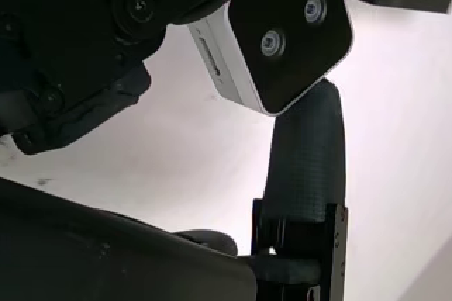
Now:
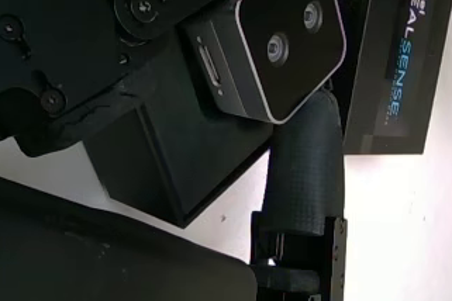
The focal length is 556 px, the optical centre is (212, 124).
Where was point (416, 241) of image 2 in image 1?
[432, 92]
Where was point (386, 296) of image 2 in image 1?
[398, 133]
